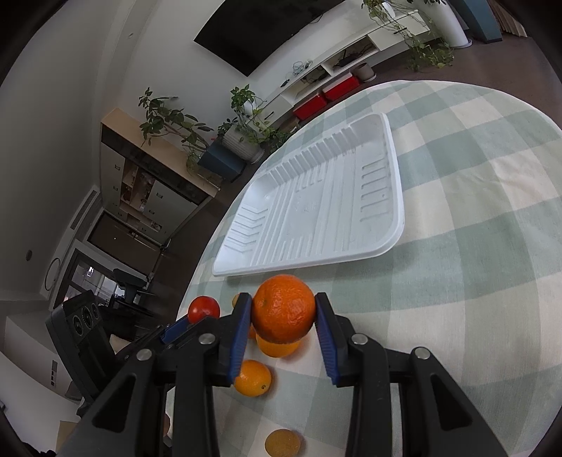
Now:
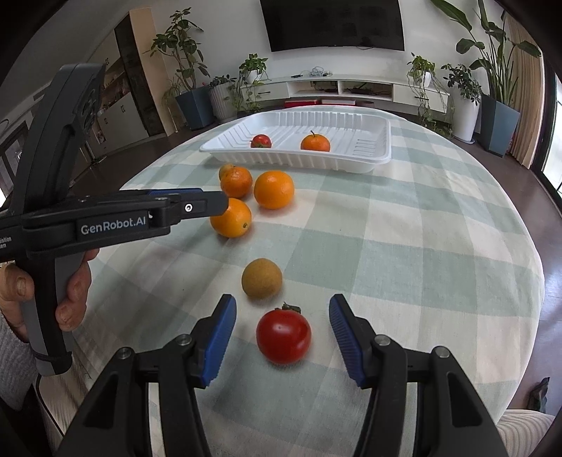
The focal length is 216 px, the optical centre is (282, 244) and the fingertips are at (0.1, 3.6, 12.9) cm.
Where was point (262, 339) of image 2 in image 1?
out of view
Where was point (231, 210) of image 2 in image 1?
[246, 377]
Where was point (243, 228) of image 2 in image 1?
[263, 389]
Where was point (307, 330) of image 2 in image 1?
out of view
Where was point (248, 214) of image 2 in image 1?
[266, 373]
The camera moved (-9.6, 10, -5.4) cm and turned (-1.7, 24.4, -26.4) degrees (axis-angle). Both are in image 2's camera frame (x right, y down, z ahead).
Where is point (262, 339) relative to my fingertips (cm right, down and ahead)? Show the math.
In image 1: out of view, so can't triangulate
Estimated depth ≈ 11.1 cm
Right of the camera ≈ -1.1 cm
Down from the camera ≈ 5.2 cm
Offset = (right, down, depth) − fingertips = (-1.1, 5.2, 11.1) − (0.1, 3.6, 12.9) = (-1.2, 1.6, -1.8) cm
Would the fingertips close on that exact spot? maybe
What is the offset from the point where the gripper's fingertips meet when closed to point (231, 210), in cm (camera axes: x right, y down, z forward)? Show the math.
In image 1: (246, 377)
Lens distortion: too large to triangulate
Estimated depth ≈ 17.5 cm
Right of the camera = (x − centre x) × depth / focal length = (231 − 282) × 17.5 / 216 = -4.1 cm
Down from the camera = (y − centre y) × depth / focal length = (210 − 244) × 17.5 / 216 = -2.8 cm
Offset = (right, down, depth) − fingertips = (-4.1, -2.8, 17.5) − (0.1, 3.6, 12.9) = (-4.2, -6.4, 4.6) cm
Would the fingertips close on that exact spot? no
